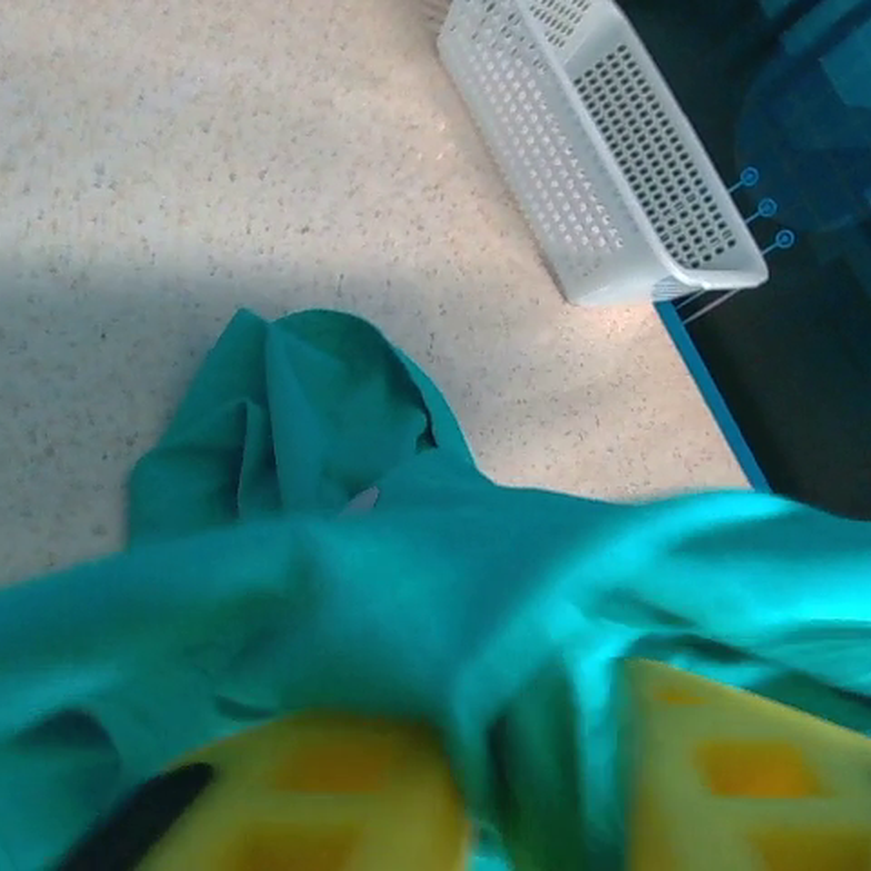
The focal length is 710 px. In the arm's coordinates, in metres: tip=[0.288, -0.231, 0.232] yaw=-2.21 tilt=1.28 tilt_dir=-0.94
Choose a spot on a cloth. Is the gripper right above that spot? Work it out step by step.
Cloth: at (293, 400)
Spot straight below the gripper: (51, 860)
Offset right in the picture ≈ 0.017 m
Offset up in the picture ≈ 0.176 m
Picture right, in the arm's axes = (cos(yaw), sin(yaw)) = (cos(-2.21), sin(-2.21)) = (-0.597, -0.803)
Picture up, in the arm's axes = (-sin(yaw), cos(yaw)) = (0.803, -0.597)
Move = offset right × picture right + offset up × picture up = 0.017 × (-0.597, -0.803) + 0.176 × (0.803, -0.597) = (0.131, -0.119) m
New position = tip + move = (0.288, -0.231) + (0.131, -0.119) = (0.419, -0.350) m
Length of the move = √(0.131² + (-0.119)²) = 0.177 m
Lined up (within 0.02 m)? 0.177 ≥ 0.02, so no
